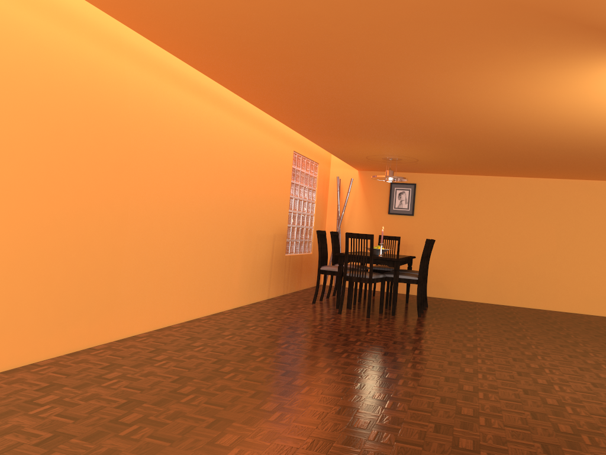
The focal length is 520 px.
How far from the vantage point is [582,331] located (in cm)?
525

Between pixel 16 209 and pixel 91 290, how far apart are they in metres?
0.72

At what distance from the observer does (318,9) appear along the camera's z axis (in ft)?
7.19

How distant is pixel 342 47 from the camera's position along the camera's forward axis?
103 inches

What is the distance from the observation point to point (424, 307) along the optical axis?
590cm

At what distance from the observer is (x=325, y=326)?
441 centimetres

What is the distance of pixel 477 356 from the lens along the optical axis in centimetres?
369

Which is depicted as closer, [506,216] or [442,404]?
[442,404]

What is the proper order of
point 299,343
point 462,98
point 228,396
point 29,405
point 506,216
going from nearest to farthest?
point 29,405
point 228,396
point 462,98
point 299,343
point 506,216

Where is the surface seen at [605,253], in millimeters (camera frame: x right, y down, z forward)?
(3830, 326, 6653)

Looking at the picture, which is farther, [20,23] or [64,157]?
[64,157]

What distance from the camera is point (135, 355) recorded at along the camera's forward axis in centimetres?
300

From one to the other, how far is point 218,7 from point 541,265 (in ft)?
19.6

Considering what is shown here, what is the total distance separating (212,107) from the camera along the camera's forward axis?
428cm

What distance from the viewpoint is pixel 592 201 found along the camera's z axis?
6.71 m

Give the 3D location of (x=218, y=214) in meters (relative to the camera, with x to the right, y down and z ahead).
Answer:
(-0.73, -0.11, 4.52)

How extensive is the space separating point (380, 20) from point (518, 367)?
96.0 inches

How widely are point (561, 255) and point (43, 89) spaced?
6344 mm

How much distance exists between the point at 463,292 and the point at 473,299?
5.8 inches

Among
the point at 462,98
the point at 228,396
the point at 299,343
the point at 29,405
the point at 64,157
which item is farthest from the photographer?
the point at 299,343

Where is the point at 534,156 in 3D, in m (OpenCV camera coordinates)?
(2.35, -0.72, 5.31)

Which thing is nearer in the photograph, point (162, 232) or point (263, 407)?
point (263, 407)

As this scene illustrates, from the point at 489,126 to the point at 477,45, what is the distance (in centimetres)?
179
